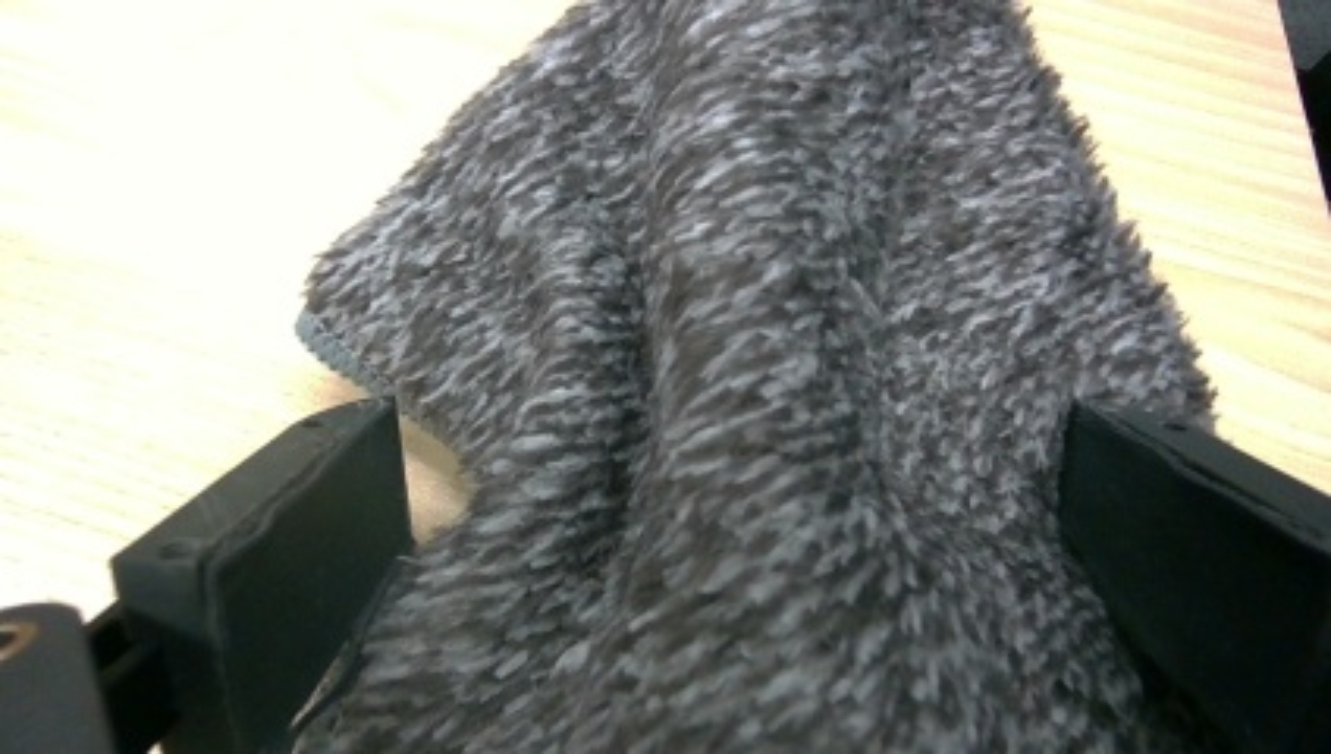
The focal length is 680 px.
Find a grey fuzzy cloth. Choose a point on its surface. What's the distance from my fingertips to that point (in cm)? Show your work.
Where the fingertips would meet: at (718, 416), depth ≈ 11.2 cm
Grey fuzzy cloth: at (754, 315), depth ≈ 5.9 cm
Forward = object depth − fingertip depth = 5.9 − 11.2 = -5.3 cm
Right of the fingertips ≈ -0.1 cm
Down from the fingertips ≈ -1.2 cm
Distance = √(forward² + right² + down²) = √((-5.3)² + (-0.1)² + (-1.2)²) = 5.4 cm
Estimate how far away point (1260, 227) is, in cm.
14.4
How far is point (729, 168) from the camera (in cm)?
6.4
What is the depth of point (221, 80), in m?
0.14
